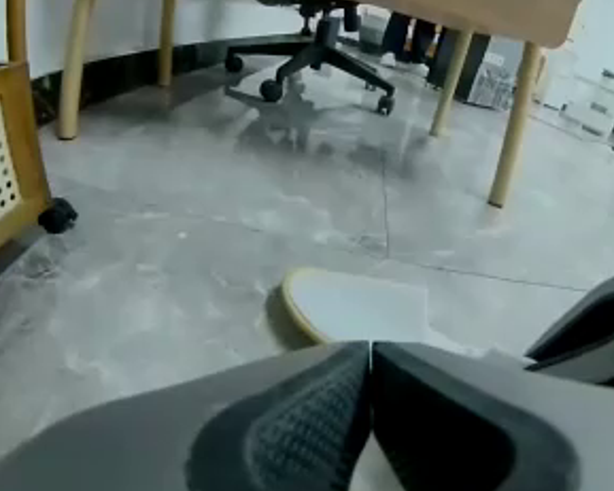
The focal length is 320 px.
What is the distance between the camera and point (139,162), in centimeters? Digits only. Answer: 50.0
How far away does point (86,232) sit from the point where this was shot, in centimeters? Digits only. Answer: 36.2
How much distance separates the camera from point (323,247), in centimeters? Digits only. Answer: 41.0
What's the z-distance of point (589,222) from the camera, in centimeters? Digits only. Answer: 59.2
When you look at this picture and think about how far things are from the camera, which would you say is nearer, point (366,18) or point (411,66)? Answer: point (411,66)
